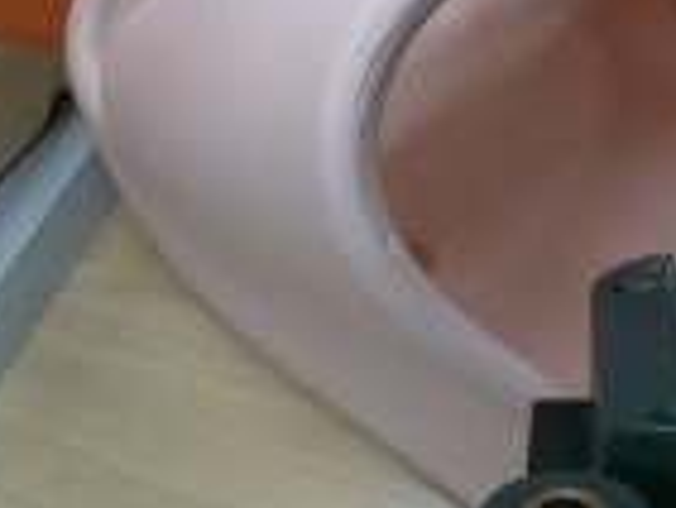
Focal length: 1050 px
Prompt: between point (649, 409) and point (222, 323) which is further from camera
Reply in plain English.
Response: Checking point (649, 409) against point (222, 323), the farther from the camera turns out to be point (222, 323).

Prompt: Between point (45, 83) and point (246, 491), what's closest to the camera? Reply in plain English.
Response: In the comparison between point (45, 83) and point (246, 491), the closer to the camera is point (246, 491).

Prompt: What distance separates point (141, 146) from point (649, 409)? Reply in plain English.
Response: The real-world distance between point (141, 146) and point (649, 409) is approximately 4.2 inches.

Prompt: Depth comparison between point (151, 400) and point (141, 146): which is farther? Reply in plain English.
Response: Measured from the camera, the farther of point (151, 400) and point (141, 146) is point (151, 400).

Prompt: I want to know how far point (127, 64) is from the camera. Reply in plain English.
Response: The estimated depth of point (127, 64) from the camera is 6.7 inches.

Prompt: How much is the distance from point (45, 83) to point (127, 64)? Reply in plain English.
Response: From point (45, 83) to point (127, 64) it is 2.4 inches.

